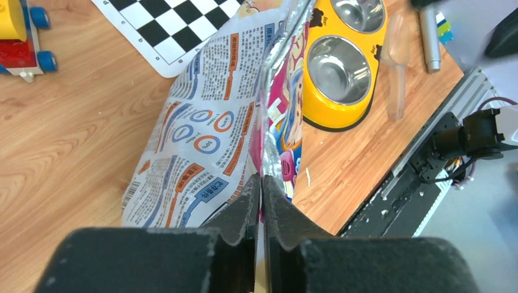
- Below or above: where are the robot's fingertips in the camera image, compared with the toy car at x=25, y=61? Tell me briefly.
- The robot's fingertips appear below the toy car at x=25, y=61 in the camera image.
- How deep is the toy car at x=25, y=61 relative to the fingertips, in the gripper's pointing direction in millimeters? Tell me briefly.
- 205mm more.
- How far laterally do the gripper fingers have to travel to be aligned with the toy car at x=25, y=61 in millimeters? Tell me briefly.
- Roughly 292mm left for the toy car at x=25, y=61.
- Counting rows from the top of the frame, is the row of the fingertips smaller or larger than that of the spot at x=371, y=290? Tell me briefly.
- The row number is smaller for the fingertips.
